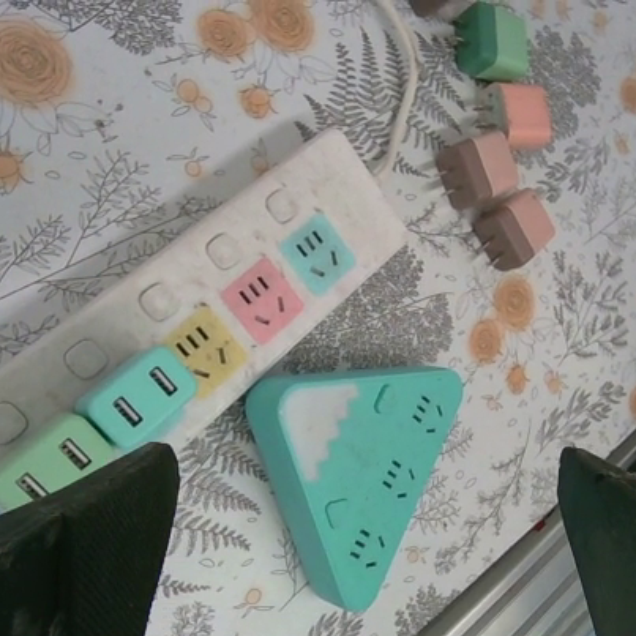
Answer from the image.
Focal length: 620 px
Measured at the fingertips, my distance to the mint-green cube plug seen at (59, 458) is 13.3 centimeters.
